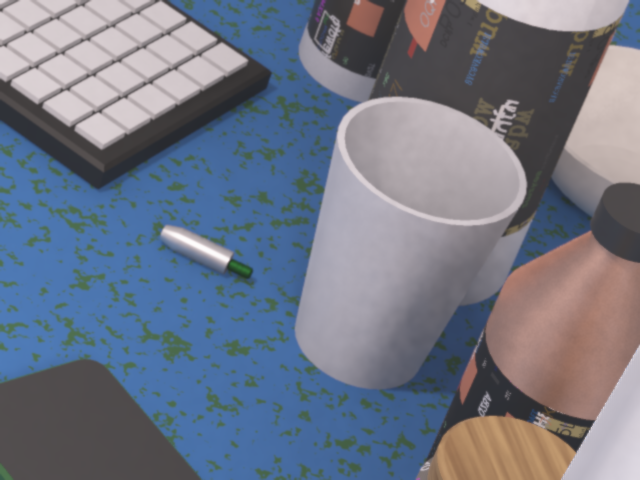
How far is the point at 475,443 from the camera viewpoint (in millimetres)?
957

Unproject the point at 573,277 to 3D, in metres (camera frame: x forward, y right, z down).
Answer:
(1.003, 0.093, 0.014)

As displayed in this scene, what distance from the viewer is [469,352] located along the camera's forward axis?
3.942 feet

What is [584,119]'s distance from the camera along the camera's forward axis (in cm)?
134.5

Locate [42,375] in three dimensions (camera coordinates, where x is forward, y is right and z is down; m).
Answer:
(1.098, -0.111, 0.054)

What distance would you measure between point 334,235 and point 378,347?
5.5 centimetres

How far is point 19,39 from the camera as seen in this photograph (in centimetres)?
125.2

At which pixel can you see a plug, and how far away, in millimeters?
(203,251), 1187 millimeters

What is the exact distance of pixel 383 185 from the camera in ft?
3.839

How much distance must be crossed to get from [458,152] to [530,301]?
0.160 m

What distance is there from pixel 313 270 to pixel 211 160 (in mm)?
125

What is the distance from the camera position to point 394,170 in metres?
1.167

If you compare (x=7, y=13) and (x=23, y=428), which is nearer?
(x=23, y=428)

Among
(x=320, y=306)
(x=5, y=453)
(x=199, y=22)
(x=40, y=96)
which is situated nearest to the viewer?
(x=5, y=453)

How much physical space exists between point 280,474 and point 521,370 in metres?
0.139

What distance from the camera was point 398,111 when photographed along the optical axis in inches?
45.26

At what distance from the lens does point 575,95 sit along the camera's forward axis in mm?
1163

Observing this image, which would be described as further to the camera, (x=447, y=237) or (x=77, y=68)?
(x=77, y=68)
